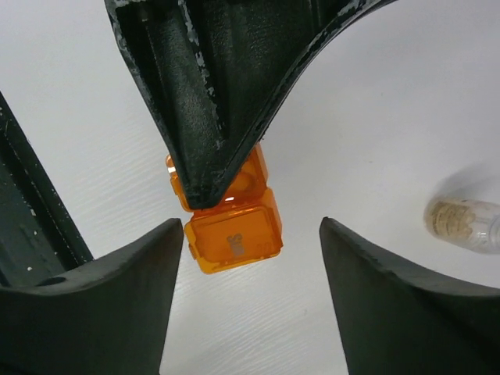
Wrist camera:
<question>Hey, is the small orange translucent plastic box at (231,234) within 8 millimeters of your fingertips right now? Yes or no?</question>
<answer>No.</answer>
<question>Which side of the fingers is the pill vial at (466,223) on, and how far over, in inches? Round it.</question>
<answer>Right by 8 inches.</answer>
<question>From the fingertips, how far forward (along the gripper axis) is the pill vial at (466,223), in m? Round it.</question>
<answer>0.08 meters.</answer>
